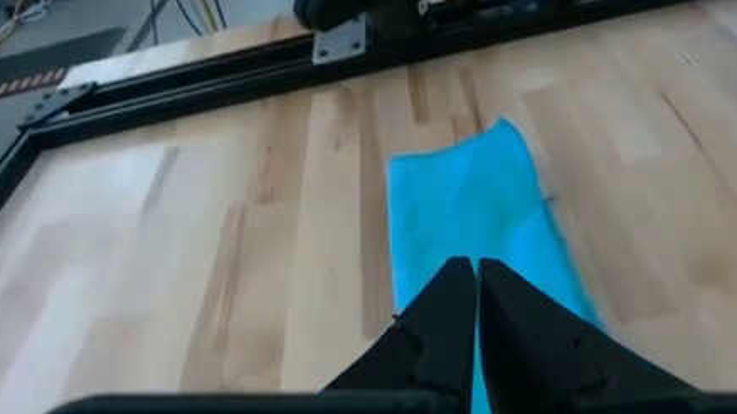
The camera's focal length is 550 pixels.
Estimate the distance between the camera and pixel (672, 150).
(1) 10.6cm
(2) 32.9cm
(3) 18.7cm
(4) 6.1cm
Answer:
(2) 32.9cm
What's the range from the camera to pixel (305, 340)?
(1) 60.3cm
(2) 30.9cm
(3) 117.7cm
(4) 15.9cm
Answer:
(2) 30.9cm
Please verify whether the lens is less than 20cm from pixel (365, 137).
(1) No
(2) Yes
Answer:
(1) No
how far pixel (628, 360) from pixel (492, 196)
(1) 27.5cm
(2) 15.7cm
Answer:
(1) 27.5cm
dist pixel (58, 243) to pixel (365, 137)?
(1) 24.7cm
(2) 15.0cm
Answer:
(1) 24.7cm
Pixel (628, 360) is how far from the camera?
(1) 10.8cm
(2) 6.2cm
Answer:
(2) 6.2cm
